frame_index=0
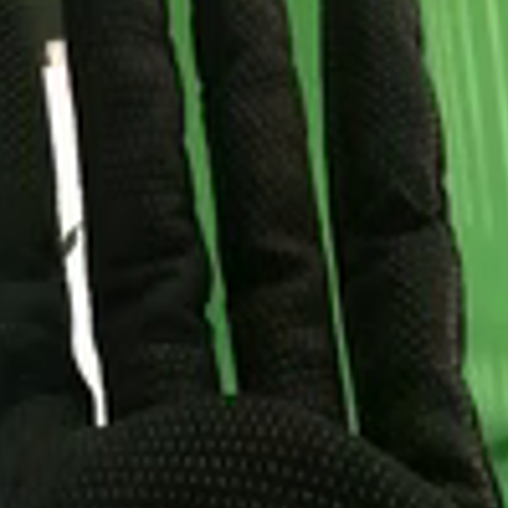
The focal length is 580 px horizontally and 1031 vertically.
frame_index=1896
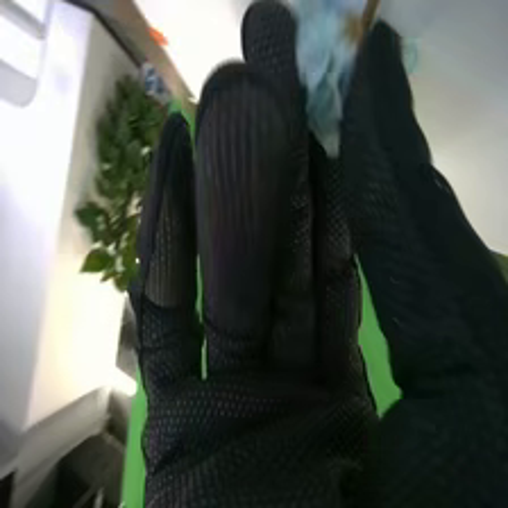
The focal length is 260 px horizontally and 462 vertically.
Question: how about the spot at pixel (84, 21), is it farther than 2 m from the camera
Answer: Yep.

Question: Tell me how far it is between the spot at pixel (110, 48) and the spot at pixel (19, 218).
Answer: ~1.27 m.

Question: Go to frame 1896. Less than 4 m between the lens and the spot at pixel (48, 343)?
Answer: Yep.

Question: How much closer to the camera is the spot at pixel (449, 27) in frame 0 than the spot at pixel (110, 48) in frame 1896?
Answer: 1.39 m.

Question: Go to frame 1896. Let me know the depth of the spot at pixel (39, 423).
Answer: ~2.55 m.

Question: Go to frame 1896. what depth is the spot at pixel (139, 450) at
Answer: ~1.29 m.

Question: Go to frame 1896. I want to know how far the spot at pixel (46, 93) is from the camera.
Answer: ~2.42 m.

